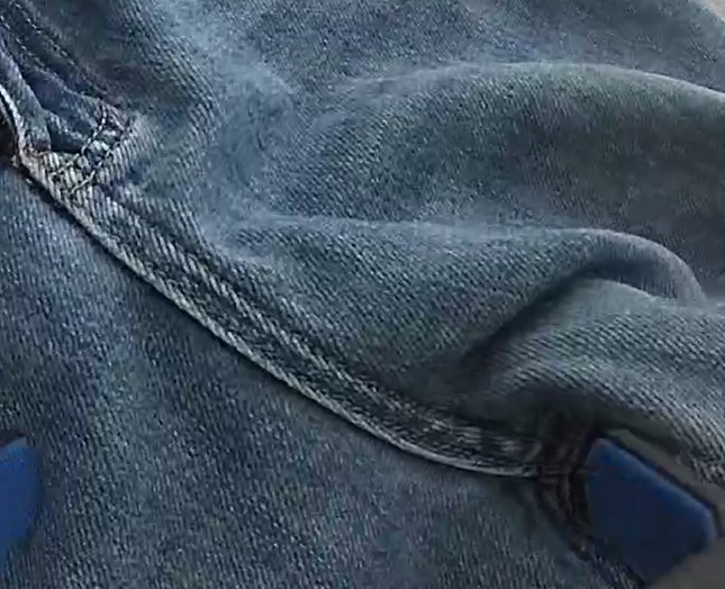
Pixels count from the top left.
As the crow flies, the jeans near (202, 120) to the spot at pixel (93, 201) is 3.3cm.
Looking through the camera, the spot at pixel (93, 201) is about 17.3cm away.
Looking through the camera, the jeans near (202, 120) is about 18.8cm away.
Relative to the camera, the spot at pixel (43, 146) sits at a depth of 17.5cm.
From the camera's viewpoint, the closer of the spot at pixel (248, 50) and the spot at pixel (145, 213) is the spot at pixel (145, 213).
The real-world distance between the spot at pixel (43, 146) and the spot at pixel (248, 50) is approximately 5.8cm.
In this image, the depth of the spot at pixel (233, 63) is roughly 19.8cm.
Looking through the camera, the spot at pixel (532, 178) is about 19.3cm away.
